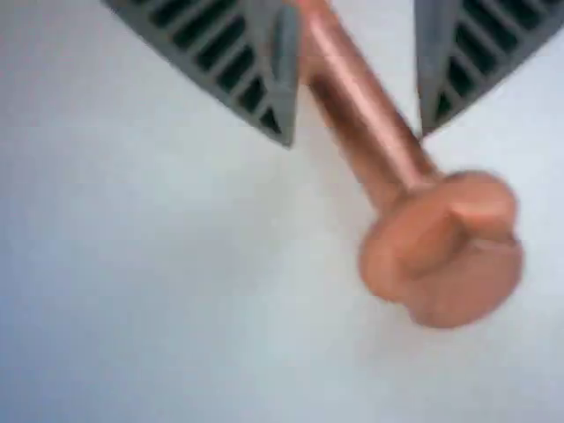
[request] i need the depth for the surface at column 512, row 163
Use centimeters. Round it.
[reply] 11
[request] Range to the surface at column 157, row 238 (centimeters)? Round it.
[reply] 15
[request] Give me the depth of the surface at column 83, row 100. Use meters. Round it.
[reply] 0.13
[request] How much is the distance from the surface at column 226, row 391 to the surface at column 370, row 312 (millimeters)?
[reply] 88
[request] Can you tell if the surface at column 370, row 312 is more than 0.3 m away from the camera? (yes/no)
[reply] No
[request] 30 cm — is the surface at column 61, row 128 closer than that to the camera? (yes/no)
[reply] Yes
